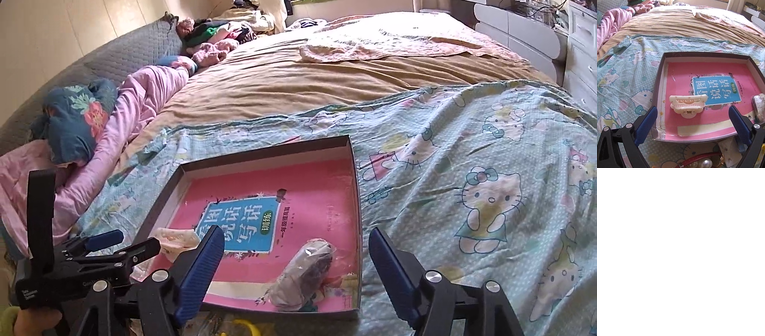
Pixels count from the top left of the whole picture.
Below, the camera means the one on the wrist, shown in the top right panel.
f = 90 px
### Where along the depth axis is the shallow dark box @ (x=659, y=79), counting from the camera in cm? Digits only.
21.3

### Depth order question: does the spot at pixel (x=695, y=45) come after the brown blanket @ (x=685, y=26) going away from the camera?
no

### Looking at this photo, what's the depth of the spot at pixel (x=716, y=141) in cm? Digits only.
15.1

